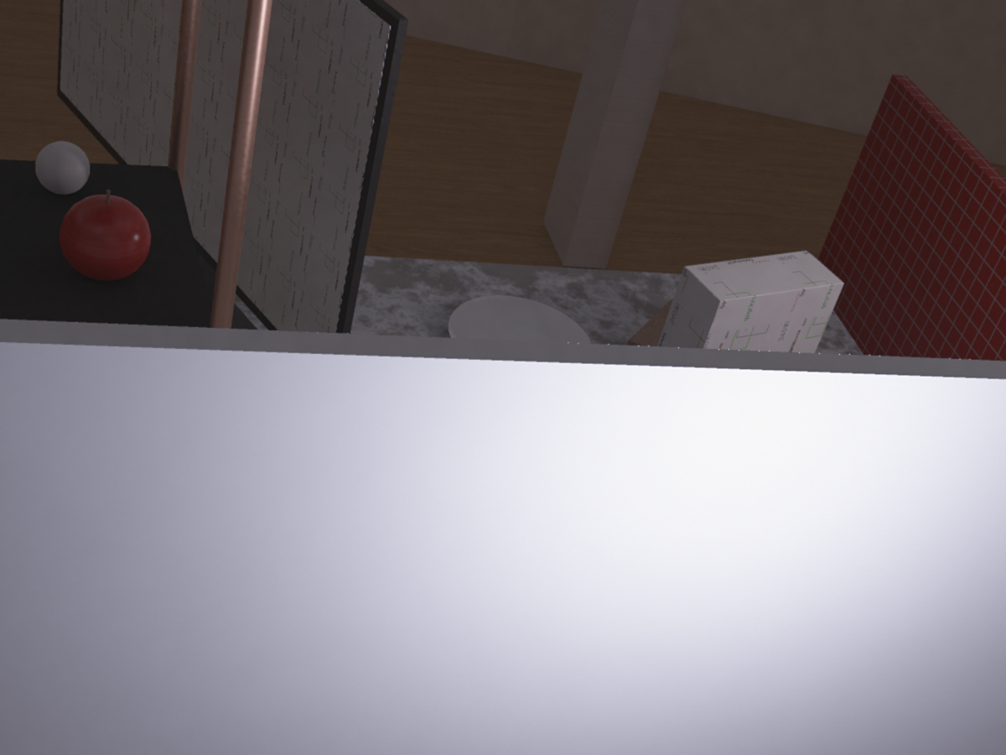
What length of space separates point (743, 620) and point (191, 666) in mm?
377

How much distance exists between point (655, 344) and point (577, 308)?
130mm

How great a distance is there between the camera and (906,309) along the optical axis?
164.8 cm

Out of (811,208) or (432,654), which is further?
(811,208)

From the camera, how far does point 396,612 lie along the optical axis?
0.919 m

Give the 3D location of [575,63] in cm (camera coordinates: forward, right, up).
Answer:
(395.4, 19.9, 86.3)

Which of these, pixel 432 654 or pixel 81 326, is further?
pixel 432 654

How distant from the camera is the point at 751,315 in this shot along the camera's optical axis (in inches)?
54.64

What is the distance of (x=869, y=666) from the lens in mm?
1072

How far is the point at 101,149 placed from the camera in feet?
10.164

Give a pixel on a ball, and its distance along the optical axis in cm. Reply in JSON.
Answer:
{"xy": [62, 168], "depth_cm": 107.9}

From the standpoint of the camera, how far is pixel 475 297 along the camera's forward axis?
64.92 inches

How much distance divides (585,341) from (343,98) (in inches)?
22.02

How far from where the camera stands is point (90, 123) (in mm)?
1493

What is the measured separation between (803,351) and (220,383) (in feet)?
2.731

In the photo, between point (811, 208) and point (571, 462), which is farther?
point (811, 208)

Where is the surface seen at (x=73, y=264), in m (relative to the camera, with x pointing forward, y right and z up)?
(1.005, -0.300, 0.079)

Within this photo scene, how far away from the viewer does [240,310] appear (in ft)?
4.961
